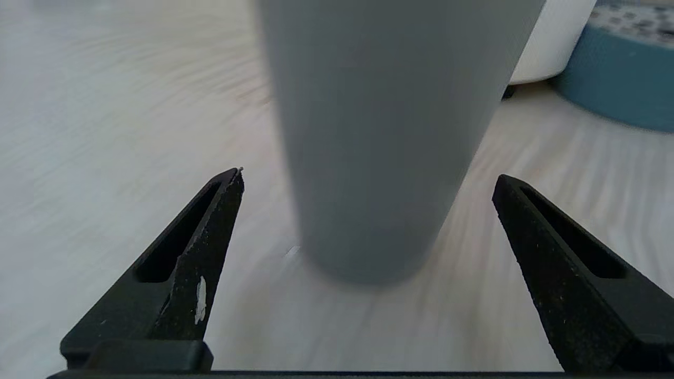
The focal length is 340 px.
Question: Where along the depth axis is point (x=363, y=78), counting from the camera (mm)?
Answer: 84

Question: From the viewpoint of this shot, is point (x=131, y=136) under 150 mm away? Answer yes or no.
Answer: No

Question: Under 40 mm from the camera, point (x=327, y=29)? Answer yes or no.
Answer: No

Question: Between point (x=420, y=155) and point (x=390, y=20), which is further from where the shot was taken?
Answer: point (x=420, y=155)

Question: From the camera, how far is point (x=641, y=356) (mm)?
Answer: 68

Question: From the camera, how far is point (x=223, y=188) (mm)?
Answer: 120

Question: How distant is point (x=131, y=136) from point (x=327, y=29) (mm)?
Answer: 233

